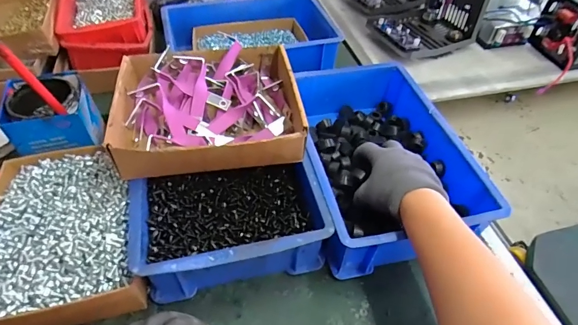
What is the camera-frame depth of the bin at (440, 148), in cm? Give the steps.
Edges: (380, 63), (414, 258)
Actual span across the view ≈ 27.1 cm
Apparent span = √((414 − 380)² + (258 − 63)²) = 198 px
Focal length ≈ 380 px
Depth = focal length × actual span ÷ apparent span = 380 × 27.1 ÷ 198 = 52.0 cm
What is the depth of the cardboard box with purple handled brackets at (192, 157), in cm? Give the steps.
Edges: (104, 136), (306, 115)
Actual span across the view ≈ 25.6 cm
Apparent span = √((306 − 104)² + (136 − 115)²) = 203 px
Depth = focal length × actual span ÷ apparent span = 380 × 25.6 ÷ 203 = 47.9 cm
